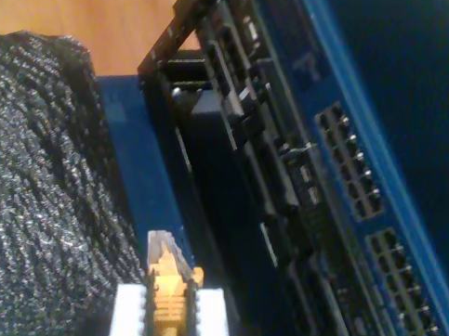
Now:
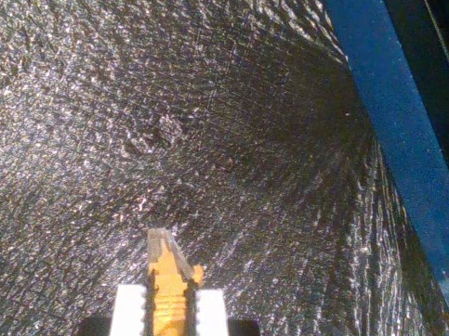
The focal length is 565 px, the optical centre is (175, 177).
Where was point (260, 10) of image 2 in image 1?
[95, 278]
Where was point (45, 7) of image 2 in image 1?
out of view
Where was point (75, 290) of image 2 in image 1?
out of view
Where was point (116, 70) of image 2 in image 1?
out of view
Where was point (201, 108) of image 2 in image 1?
out of view
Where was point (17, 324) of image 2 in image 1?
out of view
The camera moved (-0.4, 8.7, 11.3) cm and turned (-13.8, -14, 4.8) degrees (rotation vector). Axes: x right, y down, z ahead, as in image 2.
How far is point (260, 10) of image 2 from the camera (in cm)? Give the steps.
Match in image 1: (95, 278)
Lens distortion: small
Without the rotation = (95, 278) rotated by (13.8, 14, -4.8) degrees = (237, 141)
Shift in y = 141 - 10 = 131 px
Pixels from centre = 141 - 177 = -36 px
Depth = (focal length · move down - pixels from centre · move ahead) / shift = (565 · 8.7 - (-36) · 11.3) / 131 = (4915.5 - (-406.8)) / 131 = 5322.3 / 131 = 40.6 cm
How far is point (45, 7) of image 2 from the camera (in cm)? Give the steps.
Match in image 1: out of view, so can't triangulate
Depth by eye ≈ 37.2 cm
